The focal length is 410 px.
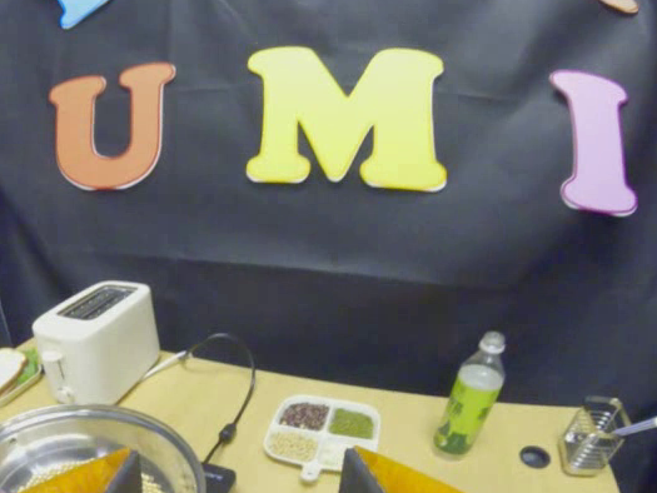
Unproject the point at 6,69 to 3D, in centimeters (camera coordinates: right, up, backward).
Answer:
(-73.0, 54.8, -66.1)

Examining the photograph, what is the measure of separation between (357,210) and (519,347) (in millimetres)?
443

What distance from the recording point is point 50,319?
1.562 feet

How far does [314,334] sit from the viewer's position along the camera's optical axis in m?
0.757

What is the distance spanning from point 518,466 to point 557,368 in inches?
13.03

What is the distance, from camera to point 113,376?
1.679 ft

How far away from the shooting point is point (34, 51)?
2.152ft

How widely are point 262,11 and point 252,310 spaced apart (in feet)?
2.199

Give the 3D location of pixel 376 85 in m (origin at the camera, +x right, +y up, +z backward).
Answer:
(0.099, 0.332, -0.680)

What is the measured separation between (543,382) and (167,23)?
113.1 centimetres

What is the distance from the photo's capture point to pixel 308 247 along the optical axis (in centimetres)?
73.0

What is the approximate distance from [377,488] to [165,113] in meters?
0.771

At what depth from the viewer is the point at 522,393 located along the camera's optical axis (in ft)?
2.431

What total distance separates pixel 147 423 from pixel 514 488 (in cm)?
49.8

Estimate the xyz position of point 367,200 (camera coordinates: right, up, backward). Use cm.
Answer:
(7.0, 9.2, -71.0)

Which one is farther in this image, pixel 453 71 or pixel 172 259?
pixel 172 259

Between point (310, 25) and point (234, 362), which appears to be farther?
point (234, 362)

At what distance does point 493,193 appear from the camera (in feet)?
2.251

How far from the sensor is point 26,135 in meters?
0.705

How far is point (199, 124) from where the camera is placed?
0.694 meters
